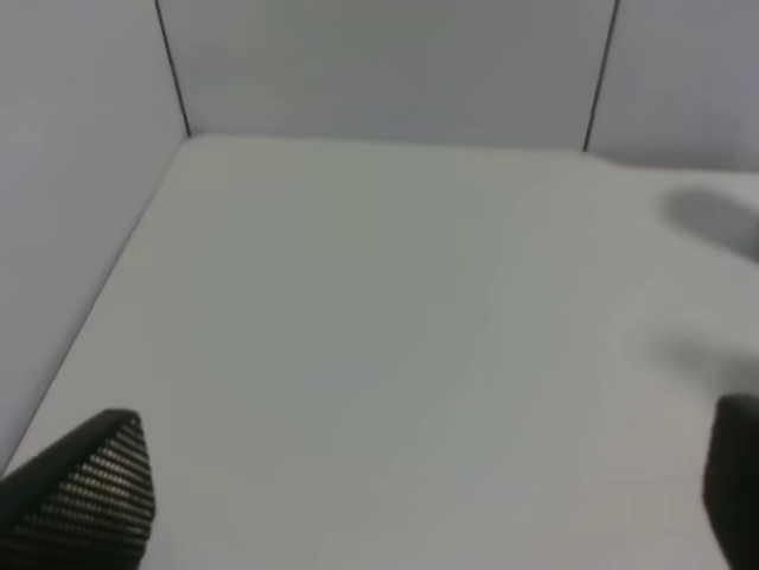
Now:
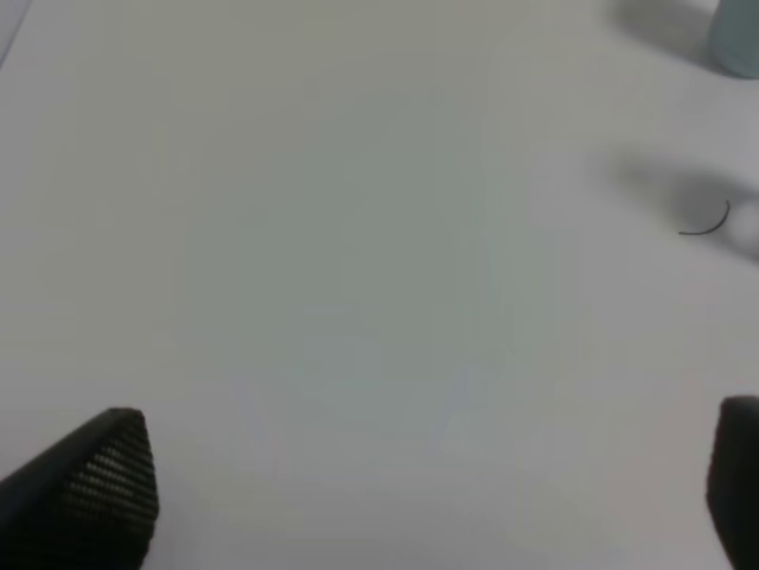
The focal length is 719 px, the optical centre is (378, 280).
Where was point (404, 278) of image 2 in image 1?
[469, 442]
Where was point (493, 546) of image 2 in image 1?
out of view
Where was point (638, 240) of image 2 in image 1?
[688, 423]
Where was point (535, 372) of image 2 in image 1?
[589, 545]
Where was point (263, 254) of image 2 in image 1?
[343, 410]
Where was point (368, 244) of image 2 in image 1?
[436, 407]
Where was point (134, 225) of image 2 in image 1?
[233, 375]
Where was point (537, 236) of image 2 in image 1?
[593, 412]
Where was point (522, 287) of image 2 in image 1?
[578, 460]
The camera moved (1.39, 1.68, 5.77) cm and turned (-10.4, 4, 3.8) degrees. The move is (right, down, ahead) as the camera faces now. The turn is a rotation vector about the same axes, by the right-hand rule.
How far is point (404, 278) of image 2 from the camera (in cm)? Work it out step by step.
Match in image 1: (469, 442)
Lens distortion: small
Corrected for the turn = (469, 442) rotated by (10.4, -4, -3.8) degrees = (423, 304)
Shift in y = 304 - 278 = 26 px
Pixels from centre = 304 - 280 = 24 px
Depth = (focal length × move down - pixels from centre × move ahead) / shift = (719 × 1.68 - 24 × 5.77) / 26 = (1207.92 - 138.48) / 26 = 1069.44 / 26 = 41.1 cm
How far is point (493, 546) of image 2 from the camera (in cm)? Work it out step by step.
Match in image 1: out of view, so can't triangulate
Estimated depth ≈ 32.5 cm
